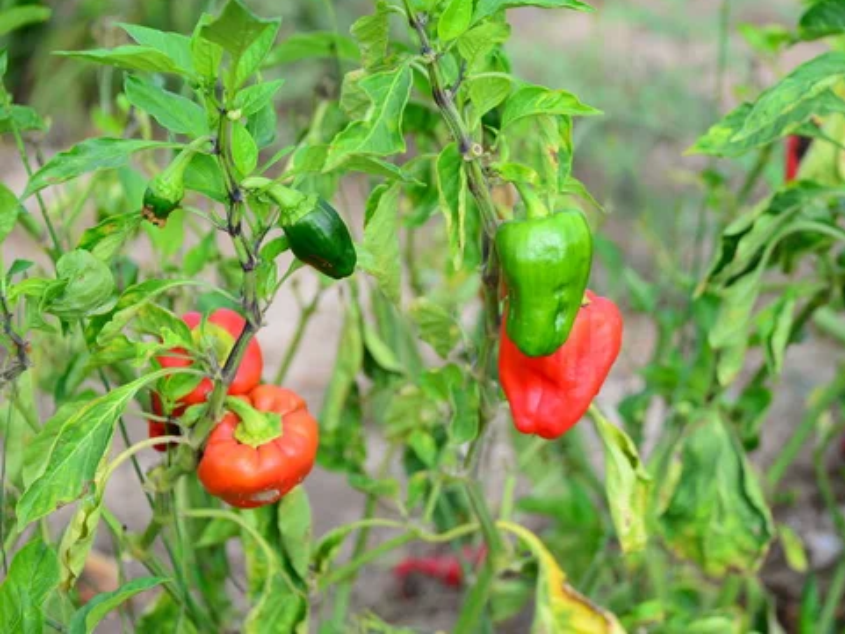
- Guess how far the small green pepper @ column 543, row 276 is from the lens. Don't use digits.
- Thirty-eight inches.
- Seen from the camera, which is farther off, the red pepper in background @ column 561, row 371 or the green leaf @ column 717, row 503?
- The green leaf.
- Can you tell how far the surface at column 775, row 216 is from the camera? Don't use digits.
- Forty-six inches.
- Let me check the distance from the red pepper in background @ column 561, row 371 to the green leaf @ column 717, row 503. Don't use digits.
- Ten inches.
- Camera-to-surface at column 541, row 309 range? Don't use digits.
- Thirty-nine inches.
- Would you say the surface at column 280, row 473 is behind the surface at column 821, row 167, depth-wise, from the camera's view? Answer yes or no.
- No.
